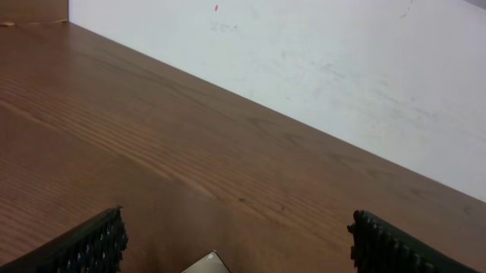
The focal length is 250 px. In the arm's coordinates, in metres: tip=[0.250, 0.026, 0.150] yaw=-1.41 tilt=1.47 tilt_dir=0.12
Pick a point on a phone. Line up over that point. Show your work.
Phone: at (208, 261)
Spot straight below the gripper: below the image
Gap right in the image ≈ 0.024 m
Gap up in the image ≈ 0.083 m
Image right, in the arm's axes = (cos(yaw), sin(yaw)) = (cos(-1.41), sin(-1.41)) = (0.160, -0.987)
Image up, in the arm's axes = (-sin(yaw), cos(yaw)) = (0.987, 0.160)
Move = gap right * image right + gap up * image up = 0.024 * (0.160, -0.987) + 0.083 * (0.987, 0.160) = (0.086, -0.010) m
Goal = tip + move = (0.250, 0.026) + (0.086, -0.010) = (0.336, 0.016) m
Length of the move = sqrt(0.086^2 + (-0.010)^2) = 0.087 m
Lined up before the move (within 0.02 m)? 0.087 >= 0.02, so no
